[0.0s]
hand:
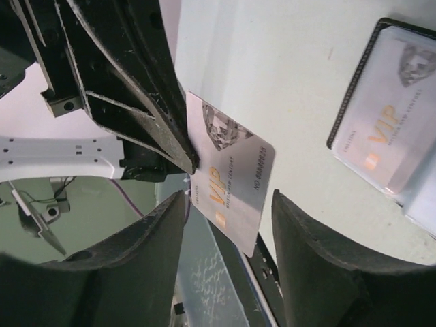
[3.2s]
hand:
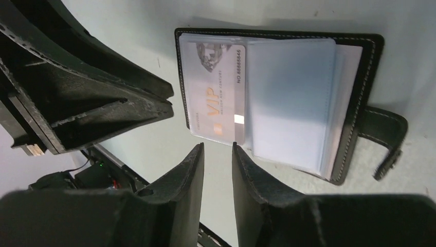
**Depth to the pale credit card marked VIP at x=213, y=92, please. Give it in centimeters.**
The estimated depth of the pale credit card marked VIP at x=213, y=92 from the camera is 18.7 centimeters.

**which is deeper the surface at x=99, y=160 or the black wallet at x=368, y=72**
In terms of distance to the camera, between the surface at x=99, y=160 and the black wallet at x=368, y=72 the larger belongs to the surface at x=99, y=160.

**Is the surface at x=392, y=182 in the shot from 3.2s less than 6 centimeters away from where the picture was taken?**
no

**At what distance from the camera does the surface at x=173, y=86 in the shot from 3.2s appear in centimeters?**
The z-distance from the camera to the surface at x=173, y=86 in the shot from 3.2s is 24.1 centimeters.

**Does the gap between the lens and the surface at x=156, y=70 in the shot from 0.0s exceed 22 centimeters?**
no

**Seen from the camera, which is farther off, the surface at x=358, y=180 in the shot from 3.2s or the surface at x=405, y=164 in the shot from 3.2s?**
Comparing the surface at x=358, y=180 in the shot from 3.2s with the surface at x=405, y=164 in the shot from 3.2s, the object at greater depth is the surface at x=358, y=180 in the shot from 3.2s.

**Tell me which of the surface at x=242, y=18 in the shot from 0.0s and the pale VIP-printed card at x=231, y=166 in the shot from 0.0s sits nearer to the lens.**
From the camera's viewpoint, the closer of the surface at x=242, y=18 in the shot from 0.0s and the pale VIP-printed card at x=231, y=166 in the shot from 0.0s is the pale VIP-printed card at x=231, y=166 in the shot from 0.0s.

